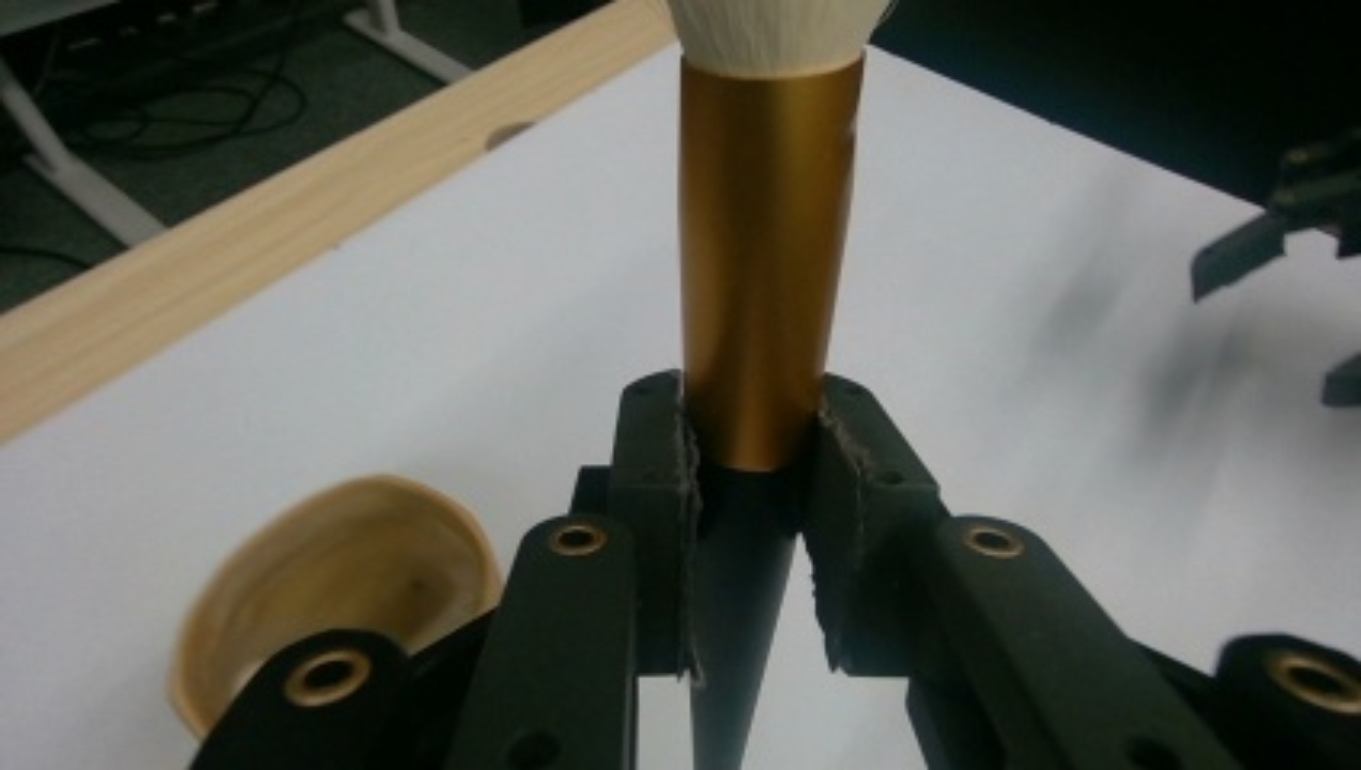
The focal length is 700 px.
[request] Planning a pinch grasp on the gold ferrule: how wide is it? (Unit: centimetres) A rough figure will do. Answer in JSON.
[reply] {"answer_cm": 2}
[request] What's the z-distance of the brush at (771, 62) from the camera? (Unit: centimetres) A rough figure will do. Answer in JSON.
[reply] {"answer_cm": 7}
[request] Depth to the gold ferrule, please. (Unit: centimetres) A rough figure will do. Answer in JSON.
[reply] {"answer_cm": 7}
